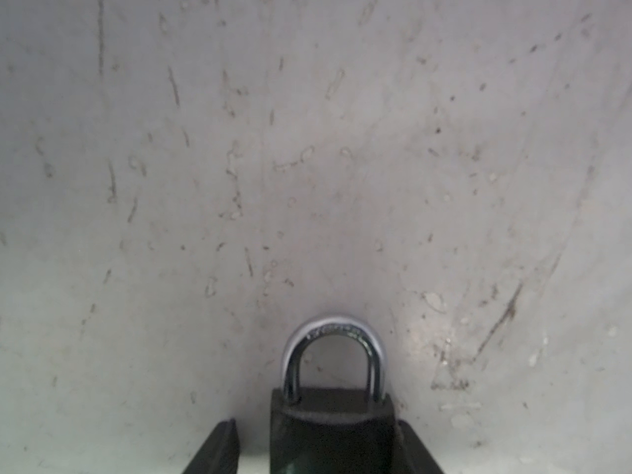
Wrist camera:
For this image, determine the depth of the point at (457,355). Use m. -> 0.090
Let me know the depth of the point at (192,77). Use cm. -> 7.7
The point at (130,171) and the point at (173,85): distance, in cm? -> 2.2
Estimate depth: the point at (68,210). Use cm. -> 8.3
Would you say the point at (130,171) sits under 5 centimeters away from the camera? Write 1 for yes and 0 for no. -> 0
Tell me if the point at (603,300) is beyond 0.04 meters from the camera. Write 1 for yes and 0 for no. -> 1
